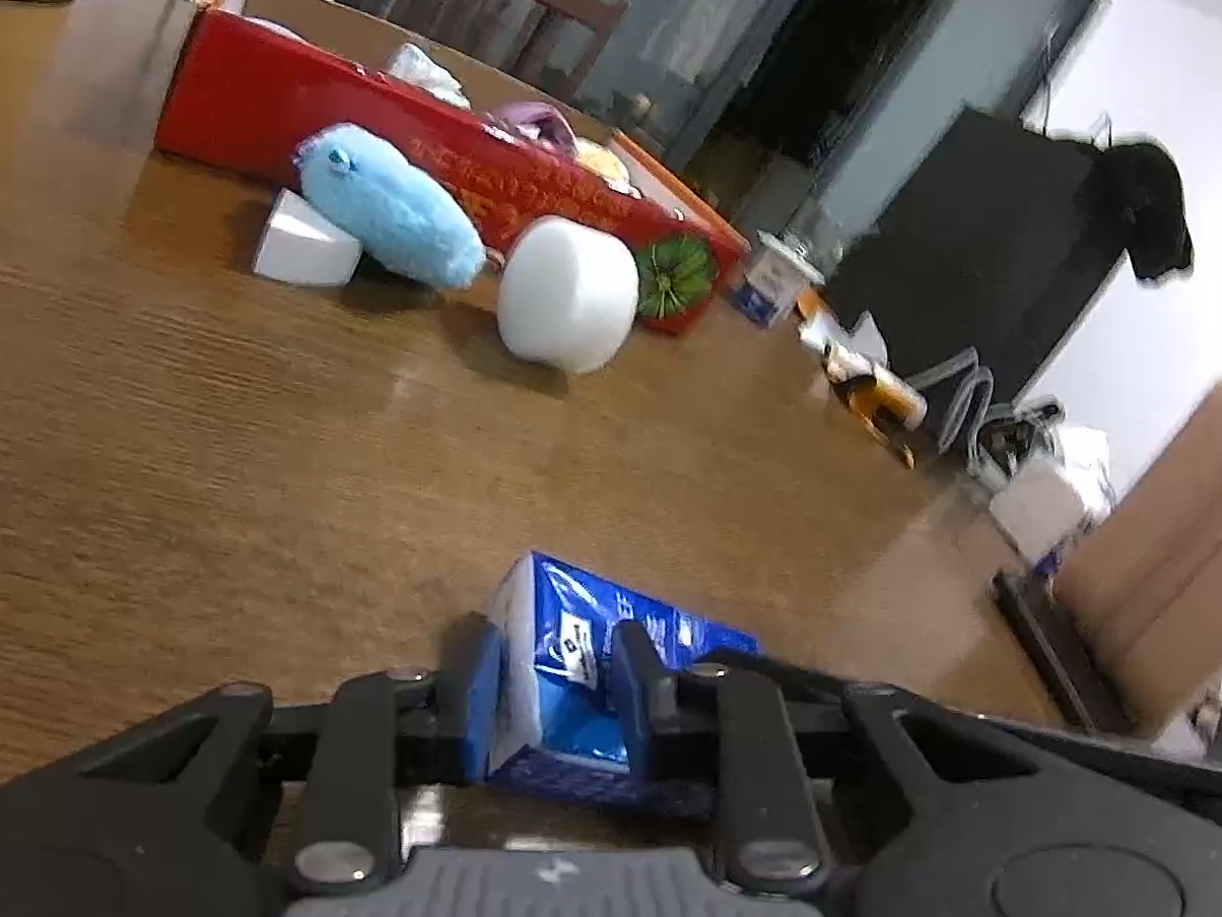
(1) If you pan a magnifier upward starting at the photo's bottom edge, which of the white foam roll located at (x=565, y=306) or the blue tissue pack does it pass over first?
Solution: the blue tissue pack
(2) Under the rule 'ignore the blue tissue pack unless it is the farther of it and the white foam roll from the lens', is the blue tissue pack ignored?
Solution: yes
(3) If you read the image row by row starting at the top edge, which of the blue tissue pack or the white foam roll comes up first?
Solution: the white foam roll
(4) If a second camera were placed far out along the first camera's view direction, facing back at it, which object would it see as more distant, the blue tissue pack or the white foam roll?
Solution: the blue tissue pack
